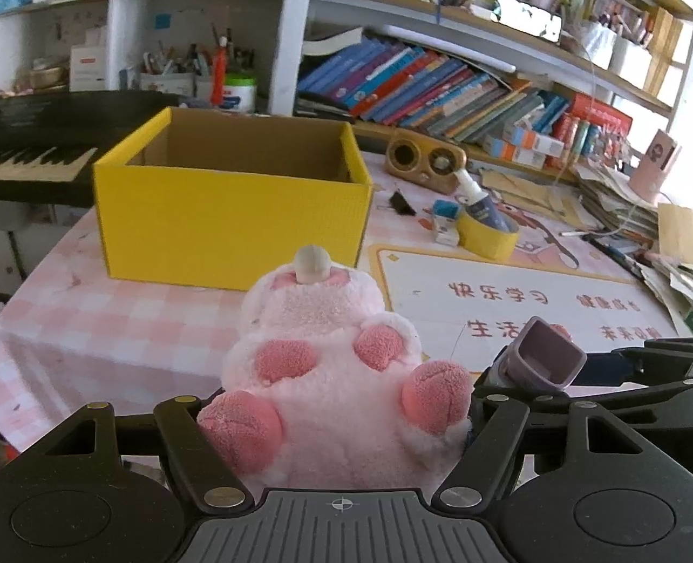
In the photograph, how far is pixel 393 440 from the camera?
97mm

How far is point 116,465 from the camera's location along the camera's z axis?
0.207 ft

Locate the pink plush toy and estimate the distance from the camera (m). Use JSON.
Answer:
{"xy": [326, 368], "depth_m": 0.106}

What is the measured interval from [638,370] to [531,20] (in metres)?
0.784

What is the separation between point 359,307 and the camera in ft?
0.414

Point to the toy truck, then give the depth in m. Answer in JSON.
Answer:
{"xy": [543, 355], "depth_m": 0.182}

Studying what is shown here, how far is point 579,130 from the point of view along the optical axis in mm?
846

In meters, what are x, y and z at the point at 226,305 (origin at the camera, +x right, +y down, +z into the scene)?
(-0.108, 0.021, 0.352)

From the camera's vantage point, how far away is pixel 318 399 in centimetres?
10.0

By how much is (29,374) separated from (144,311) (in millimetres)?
144

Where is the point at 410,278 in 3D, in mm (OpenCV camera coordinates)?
(70, -3, 439)

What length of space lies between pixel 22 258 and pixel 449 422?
52.03 inches

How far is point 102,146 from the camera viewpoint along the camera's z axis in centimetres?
56.6

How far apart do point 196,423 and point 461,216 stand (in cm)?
49.5

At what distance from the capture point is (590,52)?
64.4cm

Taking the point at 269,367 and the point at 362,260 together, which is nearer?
the point at 269,367

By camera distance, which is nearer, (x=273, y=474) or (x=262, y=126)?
(x=273, y=474)

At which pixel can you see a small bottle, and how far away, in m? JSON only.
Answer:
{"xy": [478, 201], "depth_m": 0.519}

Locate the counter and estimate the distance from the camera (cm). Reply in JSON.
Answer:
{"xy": [126, 325], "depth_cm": 30.5}

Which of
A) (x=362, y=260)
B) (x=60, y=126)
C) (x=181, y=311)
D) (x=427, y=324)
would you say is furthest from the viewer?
(x=60, y=126)

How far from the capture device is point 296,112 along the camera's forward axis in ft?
2.514
